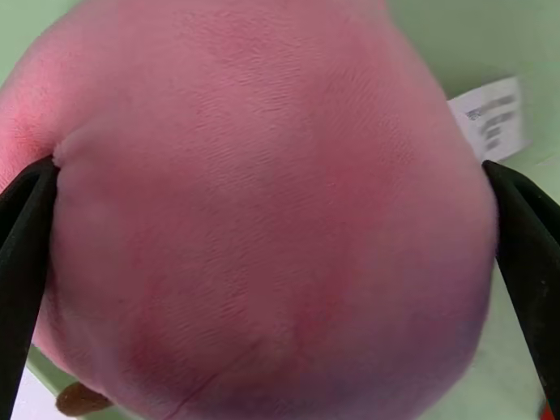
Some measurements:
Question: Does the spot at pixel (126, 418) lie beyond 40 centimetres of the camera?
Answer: nope

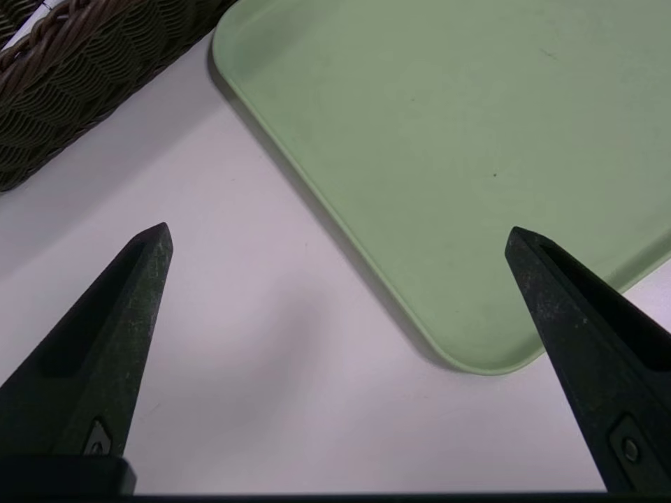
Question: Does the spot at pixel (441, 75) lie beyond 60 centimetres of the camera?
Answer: nope

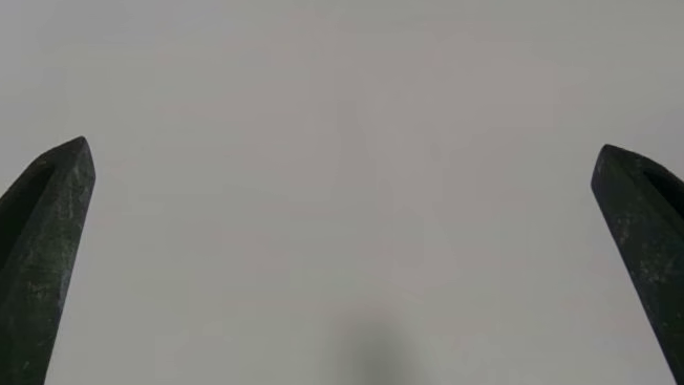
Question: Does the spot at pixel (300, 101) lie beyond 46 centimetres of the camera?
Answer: nope

